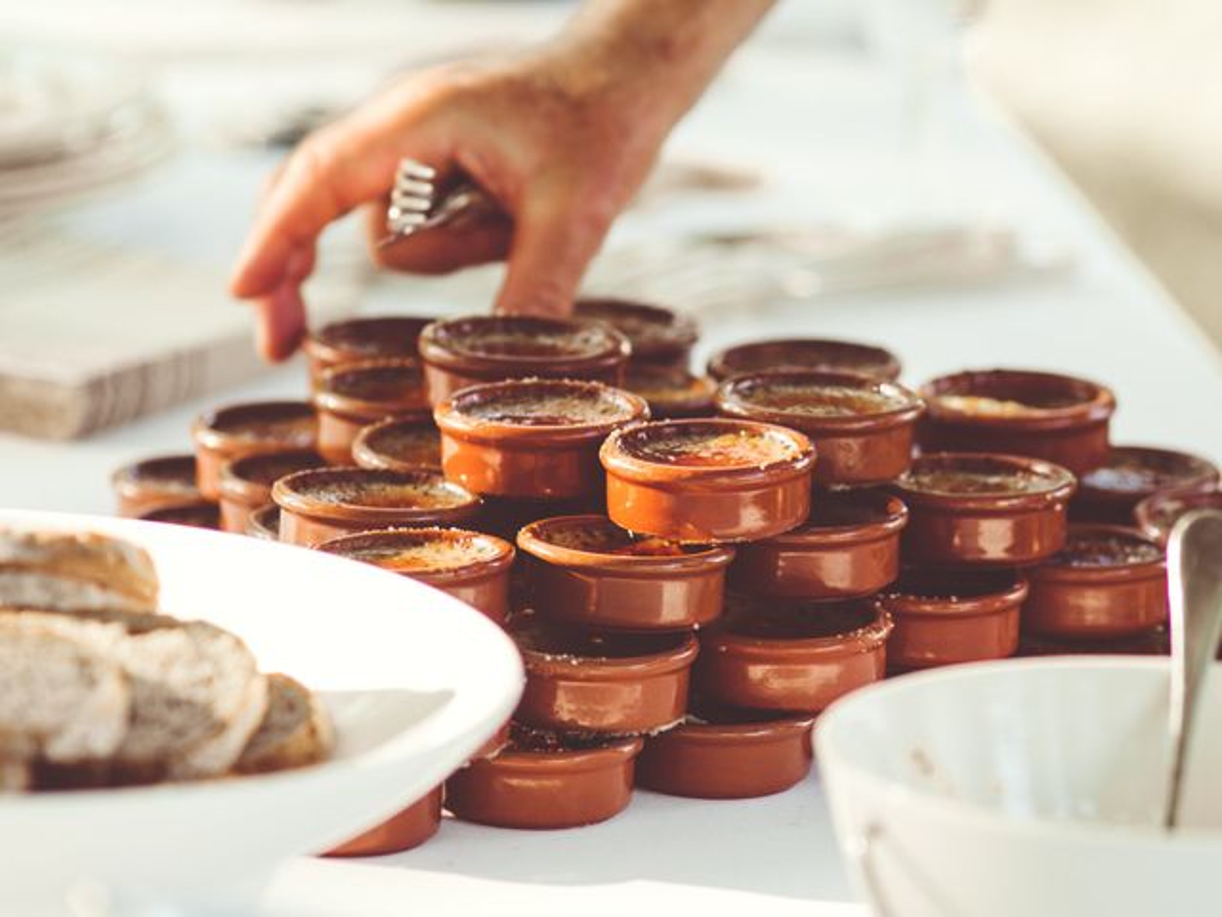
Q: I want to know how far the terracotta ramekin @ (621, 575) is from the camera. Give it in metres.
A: 1.309 m
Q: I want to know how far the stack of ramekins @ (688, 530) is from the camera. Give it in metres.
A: 1.319 m
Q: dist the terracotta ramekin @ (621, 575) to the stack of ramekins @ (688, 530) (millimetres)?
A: 33 mm
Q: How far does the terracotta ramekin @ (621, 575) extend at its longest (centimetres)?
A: 8.1 cm
